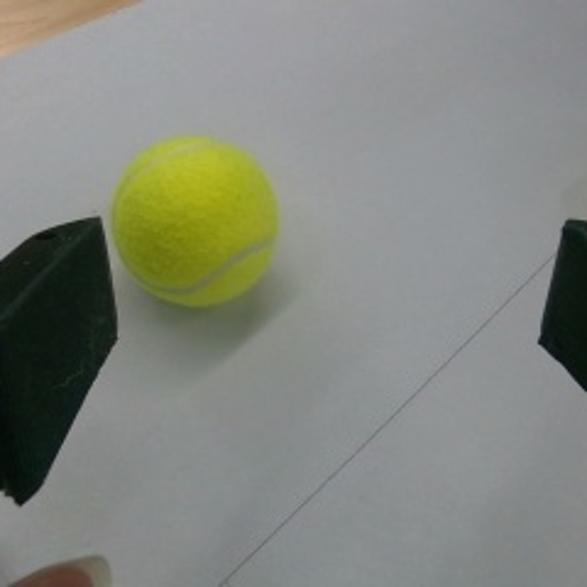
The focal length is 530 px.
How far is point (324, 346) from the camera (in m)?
0.225
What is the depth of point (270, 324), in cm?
22.8
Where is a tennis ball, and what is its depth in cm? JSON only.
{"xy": [194, 204], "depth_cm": 18.4}
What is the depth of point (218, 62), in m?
0.319
